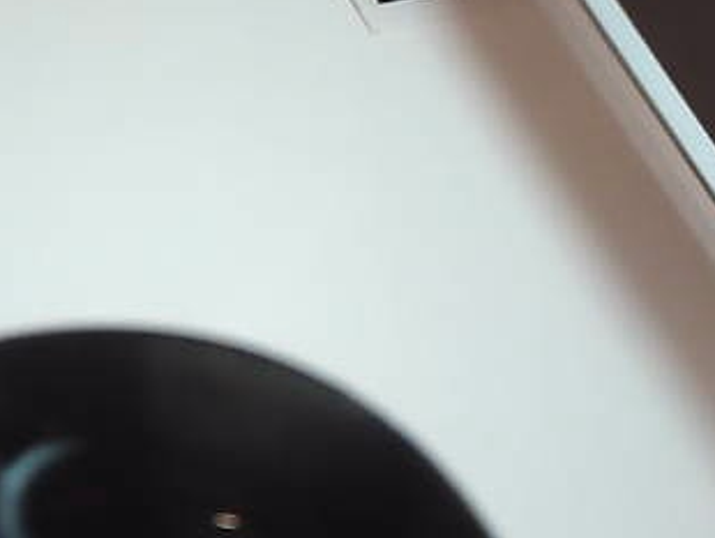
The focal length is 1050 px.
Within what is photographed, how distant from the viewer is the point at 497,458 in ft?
1.294

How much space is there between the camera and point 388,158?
1.438ft

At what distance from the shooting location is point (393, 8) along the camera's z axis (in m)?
0.486

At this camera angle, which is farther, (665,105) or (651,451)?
(665,105)

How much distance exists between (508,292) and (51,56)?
20.3 centimetres

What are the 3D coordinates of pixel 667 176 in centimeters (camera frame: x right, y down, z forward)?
(15.3, -4.5, 53.9)

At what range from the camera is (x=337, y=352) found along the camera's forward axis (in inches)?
14.84

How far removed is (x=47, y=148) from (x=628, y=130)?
1.003 ft

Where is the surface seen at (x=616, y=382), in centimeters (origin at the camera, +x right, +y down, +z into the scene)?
(10.8, 4.8, 44.9)

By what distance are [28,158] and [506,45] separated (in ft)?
0.855

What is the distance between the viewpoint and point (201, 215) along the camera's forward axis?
37.2cm

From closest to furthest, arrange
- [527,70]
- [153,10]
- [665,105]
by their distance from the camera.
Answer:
1. [153,10]
2. [527,70]
3. [665,105]

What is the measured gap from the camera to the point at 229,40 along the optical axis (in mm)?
420

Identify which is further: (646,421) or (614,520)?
(646,421)

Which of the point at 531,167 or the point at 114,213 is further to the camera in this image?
the point at 531,167

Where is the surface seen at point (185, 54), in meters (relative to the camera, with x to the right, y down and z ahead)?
(-0.066, -0.083, 0.405)

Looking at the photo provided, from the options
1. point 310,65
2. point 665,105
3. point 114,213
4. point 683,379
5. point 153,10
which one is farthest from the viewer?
point 665,105

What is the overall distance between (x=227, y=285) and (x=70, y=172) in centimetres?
6.6

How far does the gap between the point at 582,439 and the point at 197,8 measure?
230 mm

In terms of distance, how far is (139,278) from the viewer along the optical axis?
0.346 meters

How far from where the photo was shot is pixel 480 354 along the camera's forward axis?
41.5 centimetres

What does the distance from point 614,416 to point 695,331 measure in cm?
8.0

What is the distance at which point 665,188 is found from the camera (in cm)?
53.4
